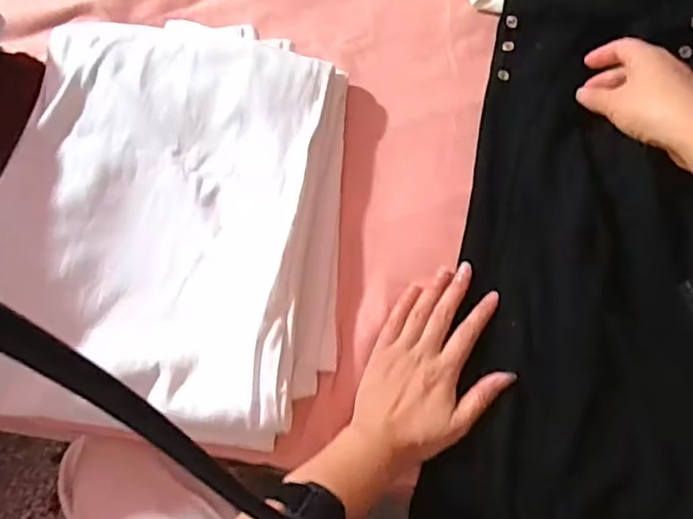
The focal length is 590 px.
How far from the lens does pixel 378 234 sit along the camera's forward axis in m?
0.544

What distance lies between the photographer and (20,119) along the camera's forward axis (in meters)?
0.519

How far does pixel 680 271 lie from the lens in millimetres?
506

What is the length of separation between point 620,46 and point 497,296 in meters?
0.223

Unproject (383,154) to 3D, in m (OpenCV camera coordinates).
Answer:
(0.036, -0.103, 0.566)

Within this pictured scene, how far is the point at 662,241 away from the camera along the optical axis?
511 mm

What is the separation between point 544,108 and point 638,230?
13.9 centimetres

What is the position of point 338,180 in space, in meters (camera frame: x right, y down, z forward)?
(-0.007, -0.075, 0.554)

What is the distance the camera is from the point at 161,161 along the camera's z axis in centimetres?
52.1

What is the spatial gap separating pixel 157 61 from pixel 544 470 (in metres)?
0.480

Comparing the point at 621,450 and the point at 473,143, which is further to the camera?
the point at 473,143

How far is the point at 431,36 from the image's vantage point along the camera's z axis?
1.974 ft

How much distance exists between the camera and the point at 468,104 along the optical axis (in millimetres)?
568

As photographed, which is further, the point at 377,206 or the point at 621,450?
the point at 377,206

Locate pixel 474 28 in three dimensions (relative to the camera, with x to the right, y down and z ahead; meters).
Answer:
(0.134, -0.241, 0.595)

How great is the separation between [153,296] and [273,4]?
1.106 ft

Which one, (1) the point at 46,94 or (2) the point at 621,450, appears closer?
(2) the point at 621,450

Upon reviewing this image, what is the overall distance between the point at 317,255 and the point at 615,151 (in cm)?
28.9

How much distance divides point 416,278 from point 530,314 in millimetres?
101

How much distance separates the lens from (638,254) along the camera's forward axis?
0.506m

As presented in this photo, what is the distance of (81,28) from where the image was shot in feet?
1.778
